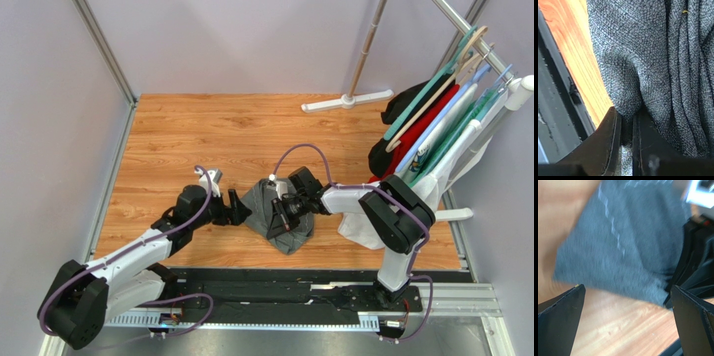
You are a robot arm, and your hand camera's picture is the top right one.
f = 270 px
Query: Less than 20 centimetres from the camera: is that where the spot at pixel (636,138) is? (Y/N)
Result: Y
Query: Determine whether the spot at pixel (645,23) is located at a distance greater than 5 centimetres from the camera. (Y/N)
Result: Y
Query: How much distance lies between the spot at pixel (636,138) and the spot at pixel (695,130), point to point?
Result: ~3.8 centimetres
